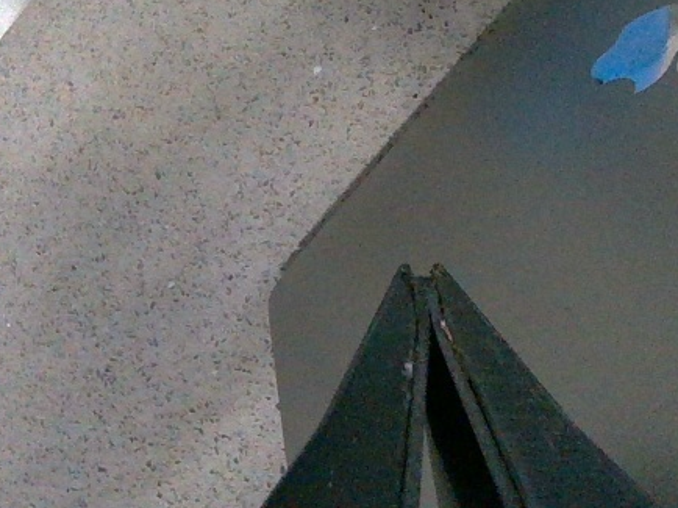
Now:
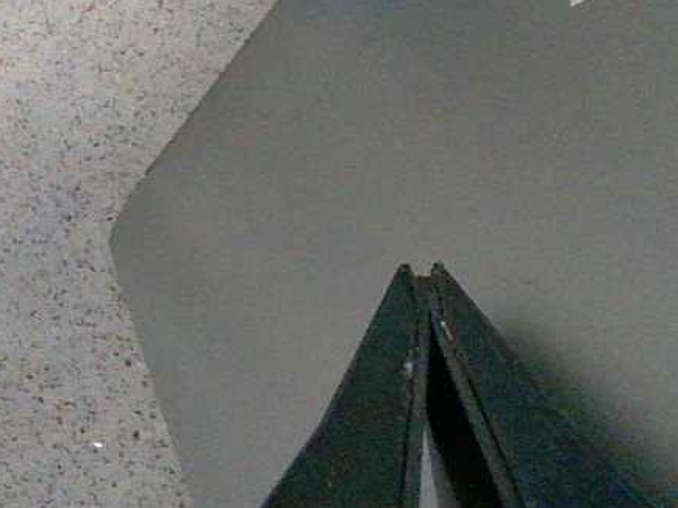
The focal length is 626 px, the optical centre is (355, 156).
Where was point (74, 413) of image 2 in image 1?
[229, 445]
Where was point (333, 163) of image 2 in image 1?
[467, 252]
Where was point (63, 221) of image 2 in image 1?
[225, 279]
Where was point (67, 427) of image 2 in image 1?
[223, 456]
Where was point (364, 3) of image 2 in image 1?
[497, 116]
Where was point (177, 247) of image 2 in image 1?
[327, 312]
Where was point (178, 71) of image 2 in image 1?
[330, 159]
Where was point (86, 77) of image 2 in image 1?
[249, 158]
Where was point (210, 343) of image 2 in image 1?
hidden
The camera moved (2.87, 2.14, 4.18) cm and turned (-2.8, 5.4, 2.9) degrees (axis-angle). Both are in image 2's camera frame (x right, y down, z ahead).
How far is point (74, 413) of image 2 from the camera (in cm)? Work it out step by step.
In image 1: (229, 445)
Lens distortion: small
Without the rotation = (229, 445) rotated by (2.8, -5.4, -2.9) degrees = (184, 422)
Shift in x = 184 - 74 = 110 px
Pixels from centre = 184 - 355 = -171 px
Depth = (focal length · move right - pixels from centre · move ahead) / shift = (626 · 2.87 - (-171) · 4.18) / 110 = (1796.62 - (-714.78)) / 110 = 2511.4 / 110 = 22.8 cm
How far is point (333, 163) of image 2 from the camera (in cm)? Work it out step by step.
In image 1: (467, 252)
Lens distortion: small
Without the rotation = (467, 252) rotated by (2.8, -5.4, -2.9) degrees = (410, 216)
Shift in x = 410 - 333 = 77 px
Pixels from centre = 410 - 355 = 55 px
Depth = (focal length · move right - pixels from centre · move ahead) / shift = (626 · 2.87 - 55 · 4.18) / 77 = (1796.62 - 229.9) / 77 = 1566.72 / 77 = 20.3 cm
